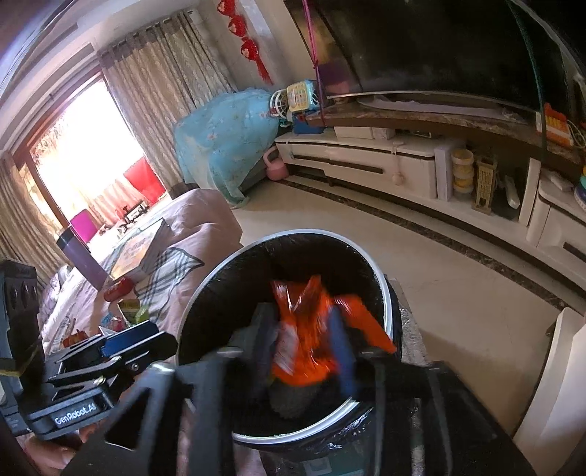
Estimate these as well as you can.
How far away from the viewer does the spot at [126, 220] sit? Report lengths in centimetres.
289.0 cm
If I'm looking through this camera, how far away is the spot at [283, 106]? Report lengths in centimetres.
133.0 cm
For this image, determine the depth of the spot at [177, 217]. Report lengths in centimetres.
50.0 cm
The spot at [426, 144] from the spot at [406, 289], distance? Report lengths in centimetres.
55.4 cm
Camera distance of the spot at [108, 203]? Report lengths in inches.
105.9 in
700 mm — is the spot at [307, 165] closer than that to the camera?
nope
